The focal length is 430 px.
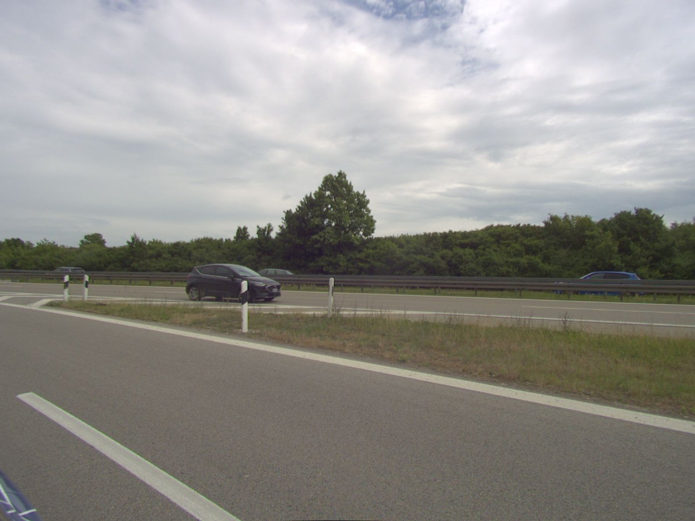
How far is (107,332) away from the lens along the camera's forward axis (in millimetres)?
9486

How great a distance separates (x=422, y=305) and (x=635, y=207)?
31180 millimetres

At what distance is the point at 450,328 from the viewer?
9466 mm

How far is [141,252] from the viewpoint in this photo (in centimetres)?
5692

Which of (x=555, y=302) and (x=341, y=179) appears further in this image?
(x=341, y=179)

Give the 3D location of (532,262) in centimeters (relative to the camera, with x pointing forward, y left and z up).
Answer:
(3714, -1562, -12)

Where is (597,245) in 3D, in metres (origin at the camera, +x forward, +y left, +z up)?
(38.11, -21.60, 1.32)

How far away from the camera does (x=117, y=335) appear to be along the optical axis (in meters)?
9.08

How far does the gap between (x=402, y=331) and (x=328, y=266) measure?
38.0 m

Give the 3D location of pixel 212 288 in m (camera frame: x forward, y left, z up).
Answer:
(17.05, 5.37, -1.08)

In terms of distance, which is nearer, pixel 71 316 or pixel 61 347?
pixel 61 347

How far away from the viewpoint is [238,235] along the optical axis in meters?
55.4

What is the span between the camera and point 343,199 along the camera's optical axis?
158ft

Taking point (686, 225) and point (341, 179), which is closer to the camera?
point (686, 225)

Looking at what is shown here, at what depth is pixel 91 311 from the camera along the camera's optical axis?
42.8ft

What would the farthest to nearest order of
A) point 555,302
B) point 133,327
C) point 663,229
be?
point 663,229
point 555,302
point 133,327

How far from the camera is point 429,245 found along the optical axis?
43.8 meters

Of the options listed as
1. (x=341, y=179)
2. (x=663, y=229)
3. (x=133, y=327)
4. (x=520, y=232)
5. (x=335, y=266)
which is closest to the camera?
(x=133, y=327)

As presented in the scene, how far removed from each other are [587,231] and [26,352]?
142 feet

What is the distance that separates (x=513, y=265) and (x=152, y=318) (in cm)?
3281

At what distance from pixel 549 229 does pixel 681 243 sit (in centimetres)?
1003

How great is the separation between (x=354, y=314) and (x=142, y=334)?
5779 mm

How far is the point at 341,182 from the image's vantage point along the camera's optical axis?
4827 cm
